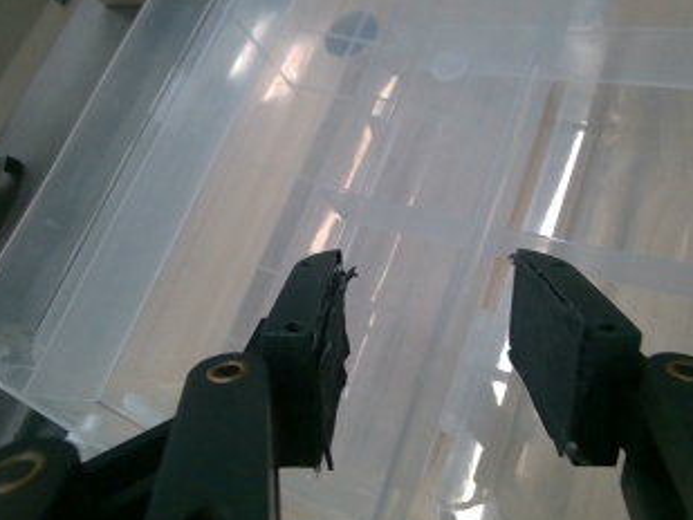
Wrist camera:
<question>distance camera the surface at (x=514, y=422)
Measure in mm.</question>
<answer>approximately 266 mm</answer>
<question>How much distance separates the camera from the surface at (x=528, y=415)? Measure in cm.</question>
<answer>approximately 26.5 cm</answer>
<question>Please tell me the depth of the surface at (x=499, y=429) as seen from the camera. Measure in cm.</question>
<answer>approximately 26.9 cm</answer>
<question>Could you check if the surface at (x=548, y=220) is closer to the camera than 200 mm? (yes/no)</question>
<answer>no</answer>
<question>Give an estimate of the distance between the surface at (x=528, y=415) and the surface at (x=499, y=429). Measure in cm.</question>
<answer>approximately 1.8 cm</answer>
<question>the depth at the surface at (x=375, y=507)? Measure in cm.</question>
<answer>approximately 28.2 cm</answer>
